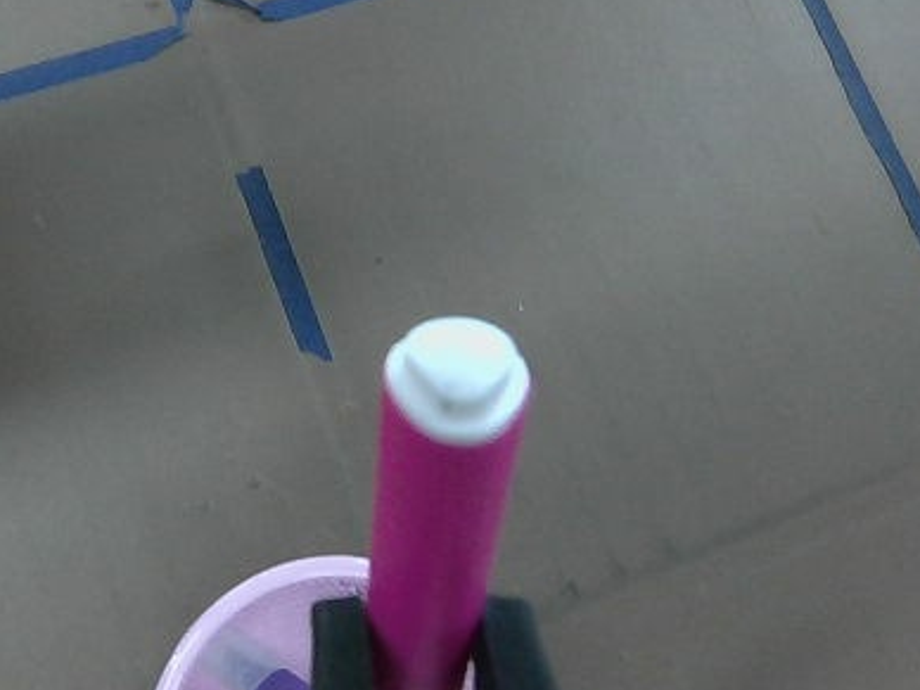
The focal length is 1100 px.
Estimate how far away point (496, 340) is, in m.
0.114
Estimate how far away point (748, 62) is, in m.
0.429
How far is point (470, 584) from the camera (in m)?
0.131
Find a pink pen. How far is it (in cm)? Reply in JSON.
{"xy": [454, 378], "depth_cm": 11.0}
